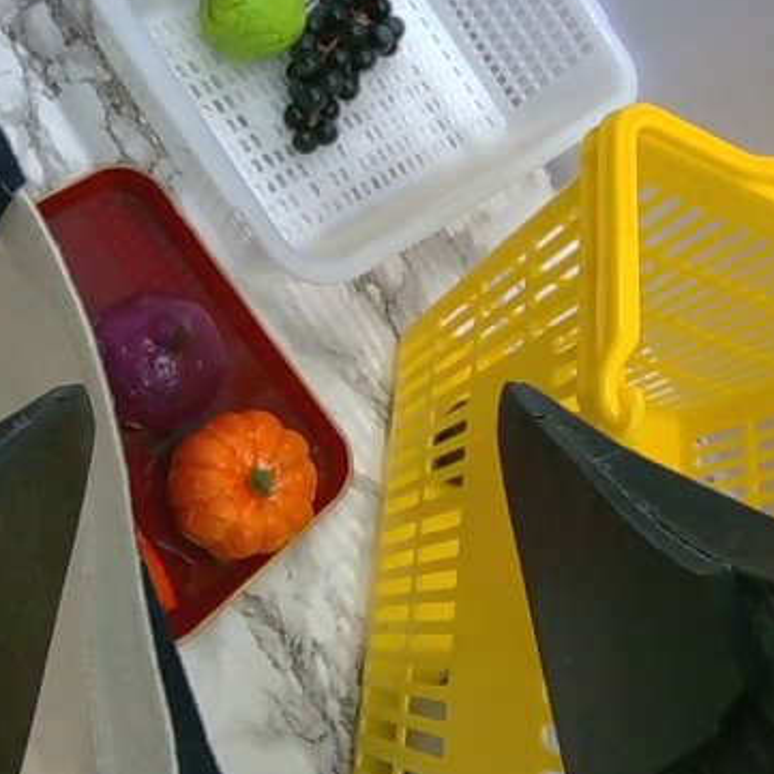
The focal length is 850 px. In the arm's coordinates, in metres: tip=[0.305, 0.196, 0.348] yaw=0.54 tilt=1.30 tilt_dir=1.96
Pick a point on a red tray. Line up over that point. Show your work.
Red tray: pixel (95, 239)
Spot straight below the gripper: (21, 562)
Gap right in the picture ≈ 0.019 m
Gap up in the picture ≈ 0.181 m
Picture right, in the arm's axes = (cos(yaw), sin(yaw)) = (cos(0.54), sin(0.54)) = (0.858, 0.514)
Picture up, in the arm's axes = (-sin(yaw), cos(yaw)) = (-0.514, 0.858)
Move = gap right · picture right + gap up · picture up = 0.019 · (0.858, 0.514) + 0.181 · (-0.514, 0.858) = (-0.077, 0.165) m
Goal = tip + move = (0.305, 0.196) + (-0.077, 0.165) = (0.228, 0.361) m
Length of the move = √((-0.077)² + 0.165²) = 0.182 m
Lined up before the move (within 0.02 m)? 0.182 ≥ 0.02, so no
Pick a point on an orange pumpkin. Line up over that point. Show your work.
Orange pumpkin: pixel (245, 483)
Spot straight below the gripper: (21, 562)
Gap right in the picture ≈ 0.099 m
Gap up in the picture ≈ 0.037 m
Picture right, in the arm's axes = (cos(yaw), sin(yaw)) = (cos(0.54), sin(0.54)) = (0.858, 0.514)
Picture up, in the arm's axes = (-sin(yaw), cos(yaw)) = (-0.514, 0.858)
Move = gap right · picture right + gap up · picture up = 0.099 · (0.858, 0.514) + 0.037 · (-0.514, 0.858) = (0.066, 0.083) m
Goal = tip + move = (0.305, 0.196) + (0.066, 0.083) = (0.371, 0.279) m
Length of the move = √(0.066² + 0.083²) = 0.106 m
Lined up before the move (within 0.02 m)? 0.106 ≥ 0.02, so no
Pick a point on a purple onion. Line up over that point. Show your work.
Purple onion: pixel (164, 361)
Spot straight below the gripper: (21, 562)
Gap right in the picture ≈ 0.051 m
Gap up in the picture ≈ 0.095 m
Picture right, in the arm's axes = (cos(yaw), sin(yaw)) = (cos(0.54), sin(0.54)) = (0.858, 0.514)
Picture up, in the arm's axes = (-sin(yaw), cos(yaw)) = (-0.514, 0.858)
Move = gap right · picture right + gap up · picture up = 0.051 · (0.858, 0.514) + 0.095 · (-0.514, 0.858) = (-0.005, 0.108) m
Goal = tip + move = (0.305, 0.196) + (-0.005, 0.108) = (0.300, 0.304) m
Length of the move = √((-0.005)² + 0.108²) = 0.108 m
Lined up before the move (within 0.02 m)? 0.108 ≥ 0.02, so no
